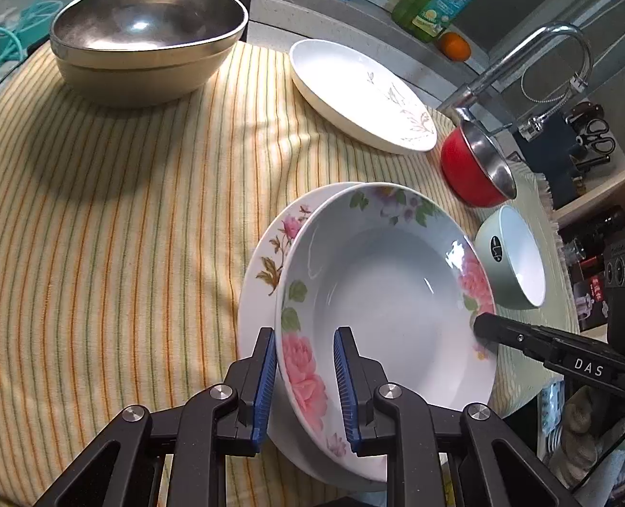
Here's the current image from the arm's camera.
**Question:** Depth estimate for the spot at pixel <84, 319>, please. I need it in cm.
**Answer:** I'd estimate 11.7 centimetres.

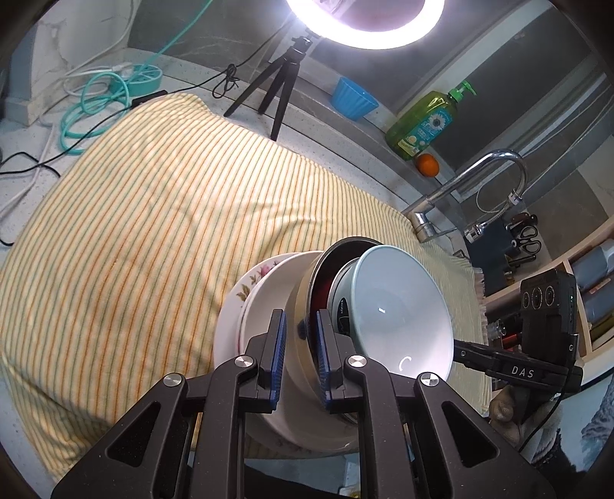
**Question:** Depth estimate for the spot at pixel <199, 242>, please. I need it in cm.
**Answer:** I'd estimate 21.4 centimetres.

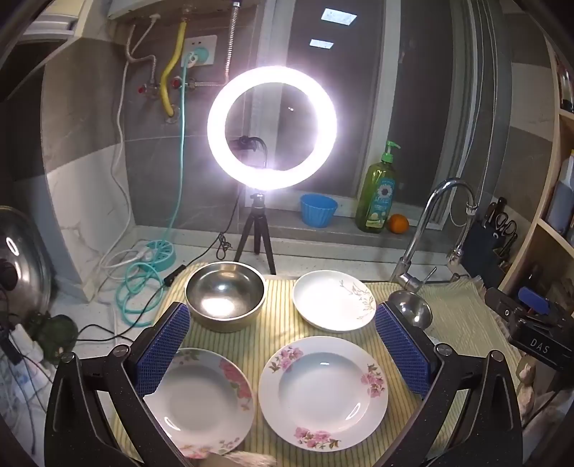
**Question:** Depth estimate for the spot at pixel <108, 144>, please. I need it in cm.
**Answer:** I'd estimate 40.3 centimetres.

